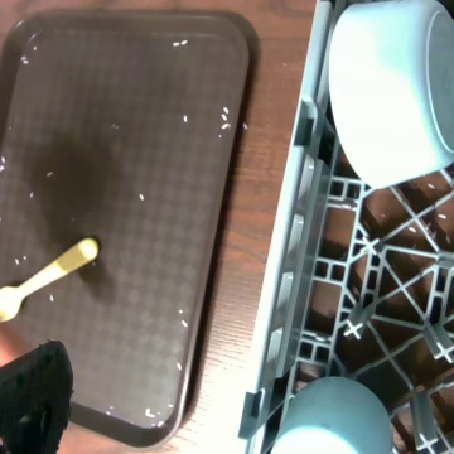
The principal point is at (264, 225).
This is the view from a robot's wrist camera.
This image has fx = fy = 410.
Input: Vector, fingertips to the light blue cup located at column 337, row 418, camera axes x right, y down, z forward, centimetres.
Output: (4.1, 7.3, 13.4)
